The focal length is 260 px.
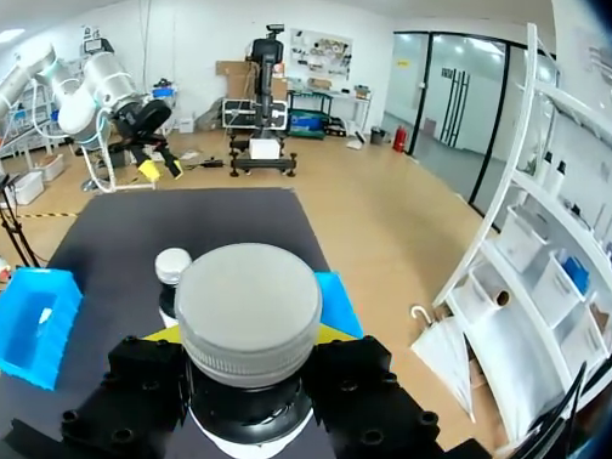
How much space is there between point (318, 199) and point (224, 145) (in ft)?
5.485

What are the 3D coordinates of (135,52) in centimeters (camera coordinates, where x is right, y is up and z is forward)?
(-253.9, 286.4, 266.5)

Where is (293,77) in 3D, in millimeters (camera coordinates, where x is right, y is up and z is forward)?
(-120, 2577, 3814)

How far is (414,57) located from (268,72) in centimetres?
307.0

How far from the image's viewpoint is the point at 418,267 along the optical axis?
1.811 m

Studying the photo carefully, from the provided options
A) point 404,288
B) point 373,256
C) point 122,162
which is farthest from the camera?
point 122,162

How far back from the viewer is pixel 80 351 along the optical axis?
269mm

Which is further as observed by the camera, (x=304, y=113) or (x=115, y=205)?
(x=304, y=113)

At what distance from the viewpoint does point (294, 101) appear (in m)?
3.872

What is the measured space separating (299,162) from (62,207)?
2651 millimetres

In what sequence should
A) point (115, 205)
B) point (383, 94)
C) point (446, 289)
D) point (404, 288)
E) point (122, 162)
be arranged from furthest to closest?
point (383, 94)
point (122, 162)
point (404, 288)
point (446, 289)
point (115, 205)

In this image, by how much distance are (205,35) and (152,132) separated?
3947 millimetres

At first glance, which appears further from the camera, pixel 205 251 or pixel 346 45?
pixel 346 45

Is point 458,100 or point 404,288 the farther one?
point 458,100

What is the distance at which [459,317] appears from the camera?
1240 mm

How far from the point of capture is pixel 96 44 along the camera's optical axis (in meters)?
1.944

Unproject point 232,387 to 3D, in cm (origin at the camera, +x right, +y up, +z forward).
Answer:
(-2.2, -5.3, 7.1)

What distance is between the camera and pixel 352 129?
433.8 cm

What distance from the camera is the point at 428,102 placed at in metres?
3.495

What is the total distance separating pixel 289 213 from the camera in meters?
0.721

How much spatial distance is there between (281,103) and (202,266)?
367.5cm

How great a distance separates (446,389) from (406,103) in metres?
4.389

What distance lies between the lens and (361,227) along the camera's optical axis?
2102mm
